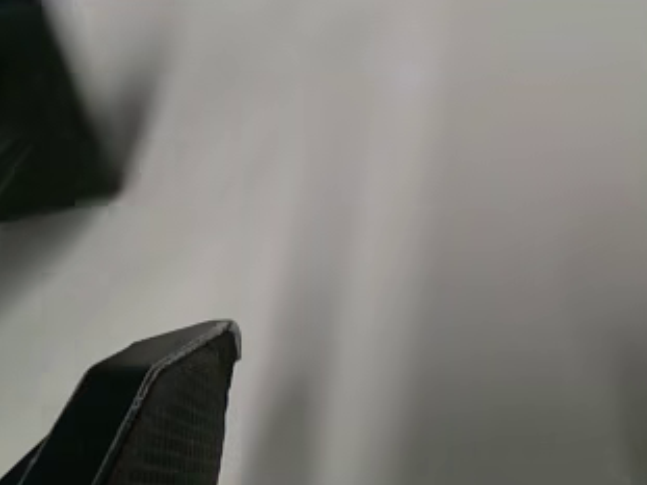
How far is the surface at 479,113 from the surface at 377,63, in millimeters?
30mm
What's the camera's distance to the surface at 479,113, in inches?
6.4in
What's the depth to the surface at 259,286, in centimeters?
15.6cm
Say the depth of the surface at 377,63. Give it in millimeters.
181mm
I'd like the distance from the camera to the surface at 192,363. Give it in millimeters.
84mm
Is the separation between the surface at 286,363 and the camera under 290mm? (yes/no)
yes
